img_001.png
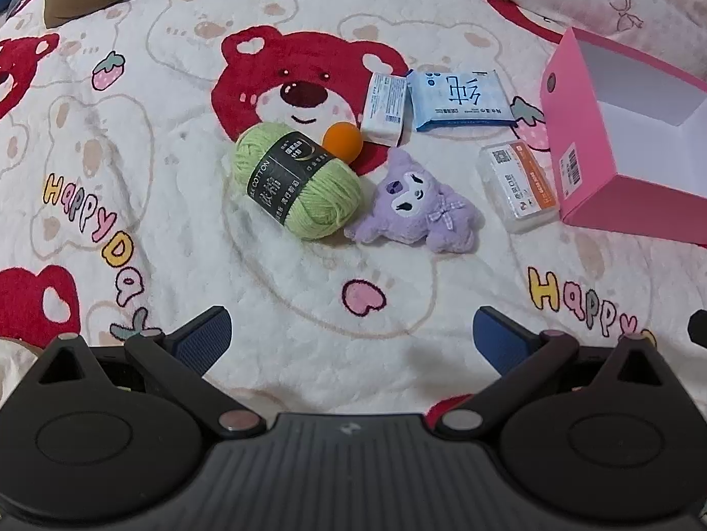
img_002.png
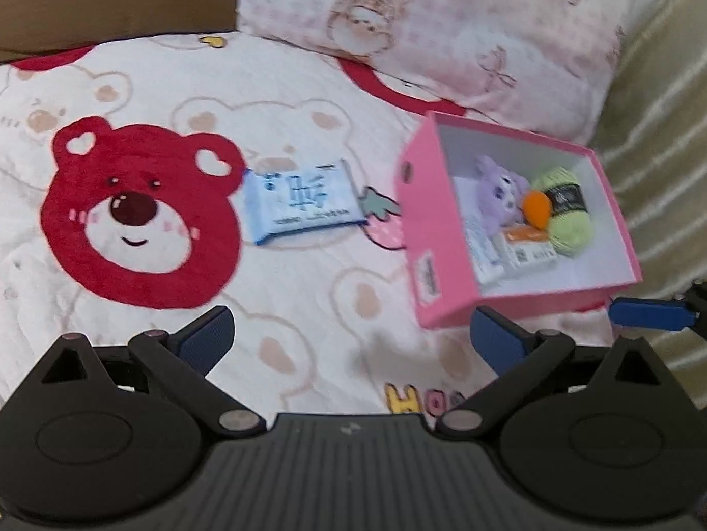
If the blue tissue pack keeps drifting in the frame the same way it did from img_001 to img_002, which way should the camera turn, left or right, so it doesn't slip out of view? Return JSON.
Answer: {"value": "left"}
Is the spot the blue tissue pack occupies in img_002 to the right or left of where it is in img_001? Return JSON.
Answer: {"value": "left"}
